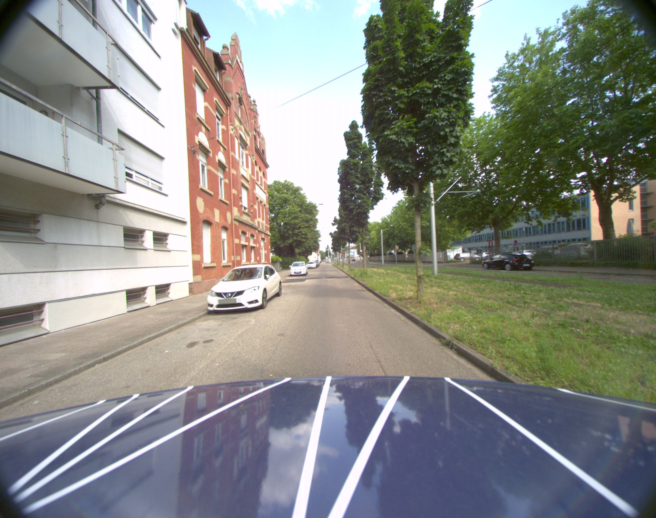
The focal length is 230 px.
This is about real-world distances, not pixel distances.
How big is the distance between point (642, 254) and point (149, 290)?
27.4 m

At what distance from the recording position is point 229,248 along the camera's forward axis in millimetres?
15489

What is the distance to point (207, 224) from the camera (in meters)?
13.1

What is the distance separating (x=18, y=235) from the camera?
194 inches

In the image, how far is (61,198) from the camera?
5696mm

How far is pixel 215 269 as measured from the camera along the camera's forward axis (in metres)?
13.4

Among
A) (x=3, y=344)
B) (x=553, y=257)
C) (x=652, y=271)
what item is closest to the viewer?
(x=3, y=344)

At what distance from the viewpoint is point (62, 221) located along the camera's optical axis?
18.7ft

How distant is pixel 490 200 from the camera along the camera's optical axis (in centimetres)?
2435

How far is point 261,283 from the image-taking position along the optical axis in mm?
7997

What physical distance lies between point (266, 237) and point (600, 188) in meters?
28.5

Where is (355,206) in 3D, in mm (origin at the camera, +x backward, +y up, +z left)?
(-18098, 4339, -2069)

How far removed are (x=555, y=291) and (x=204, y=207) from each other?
15991 mm

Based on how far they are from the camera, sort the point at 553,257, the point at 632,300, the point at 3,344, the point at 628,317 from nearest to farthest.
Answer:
the point at 3,344 < the point at 628,317 < the point at 632,300 < the point at 553,257

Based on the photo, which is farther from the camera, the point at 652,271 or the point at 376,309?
the point at 652,271

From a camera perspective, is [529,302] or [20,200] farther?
[529,302]

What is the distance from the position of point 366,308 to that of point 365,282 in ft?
22.6

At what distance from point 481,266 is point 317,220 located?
30334 millimetres

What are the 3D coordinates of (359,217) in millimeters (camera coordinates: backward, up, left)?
(-15871, 3019, -2102)

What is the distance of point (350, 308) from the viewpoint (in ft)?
25.7

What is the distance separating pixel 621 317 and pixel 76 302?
13010 mm

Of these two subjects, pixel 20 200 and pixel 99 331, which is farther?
pixel 99 331

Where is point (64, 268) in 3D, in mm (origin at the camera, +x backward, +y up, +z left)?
(-5722, -182, 6588)
